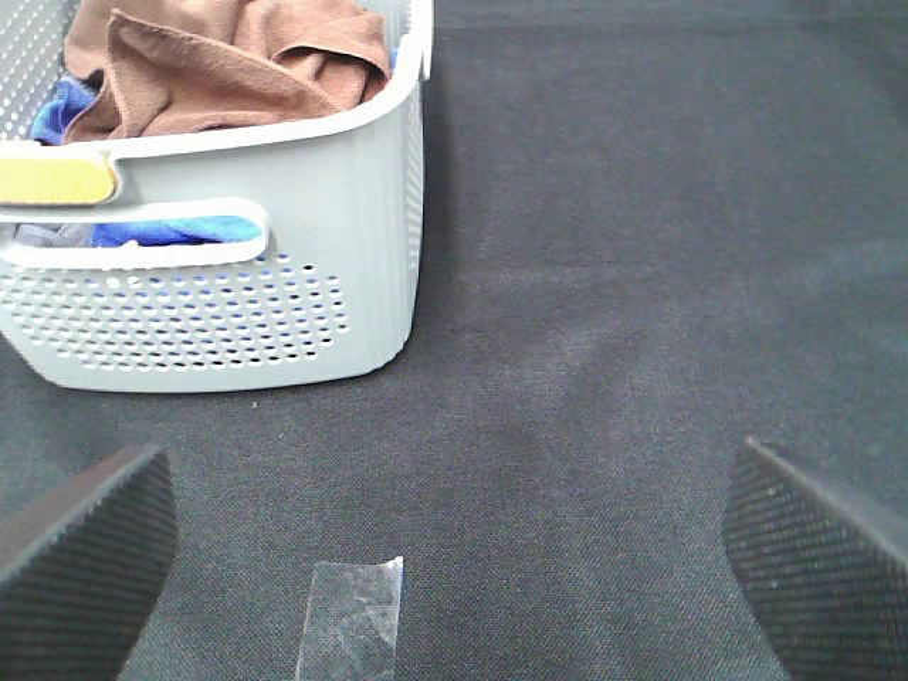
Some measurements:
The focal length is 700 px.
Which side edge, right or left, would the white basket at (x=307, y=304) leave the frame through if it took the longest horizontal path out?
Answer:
Right.
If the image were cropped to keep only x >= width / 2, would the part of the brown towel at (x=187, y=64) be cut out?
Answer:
Yes.
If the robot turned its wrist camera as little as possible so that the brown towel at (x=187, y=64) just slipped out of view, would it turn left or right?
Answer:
Right.
